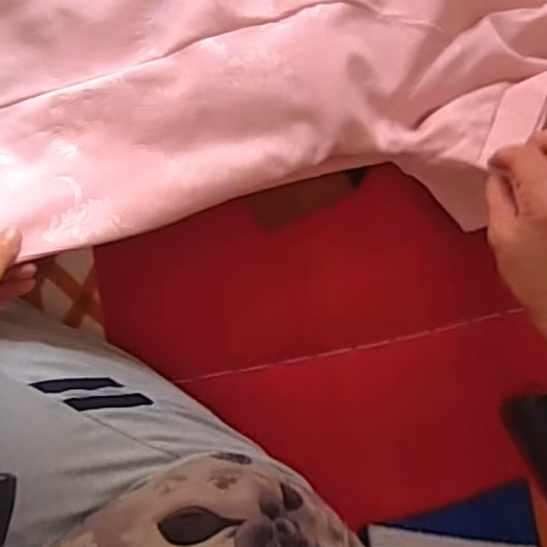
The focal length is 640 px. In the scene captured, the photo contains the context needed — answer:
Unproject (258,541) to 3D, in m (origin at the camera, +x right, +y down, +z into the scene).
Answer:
(-0.012, 0.127, 0.354)

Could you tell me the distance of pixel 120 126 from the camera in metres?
0.456

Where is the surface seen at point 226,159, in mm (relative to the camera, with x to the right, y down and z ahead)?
(-33, -82, 454)

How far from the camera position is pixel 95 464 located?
0.394 meters

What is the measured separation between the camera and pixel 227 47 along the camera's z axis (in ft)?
1.508

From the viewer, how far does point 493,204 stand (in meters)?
0.468

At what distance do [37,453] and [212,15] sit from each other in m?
0.324

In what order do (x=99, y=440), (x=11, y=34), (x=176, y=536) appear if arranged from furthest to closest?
(x=11, y=34) → (x=99, y=440) → (x=176, y=536)

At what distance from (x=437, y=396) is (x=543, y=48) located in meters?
0.280

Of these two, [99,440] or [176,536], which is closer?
[176,536]

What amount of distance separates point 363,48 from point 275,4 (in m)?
0.076

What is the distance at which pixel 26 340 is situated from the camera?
1.422 ft

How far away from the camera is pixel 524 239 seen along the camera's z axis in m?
0.436

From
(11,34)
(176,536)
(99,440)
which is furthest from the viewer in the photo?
(11,34)

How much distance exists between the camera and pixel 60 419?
0.396m

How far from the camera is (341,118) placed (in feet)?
1.519

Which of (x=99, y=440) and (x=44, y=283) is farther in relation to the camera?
(x=44, y=283)

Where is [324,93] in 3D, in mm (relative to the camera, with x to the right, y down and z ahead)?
(37, -129, 458)

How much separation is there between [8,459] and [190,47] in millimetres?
305

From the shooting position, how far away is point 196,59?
1.504 ft

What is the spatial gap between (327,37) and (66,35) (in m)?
0.200

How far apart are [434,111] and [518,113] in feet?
0.182
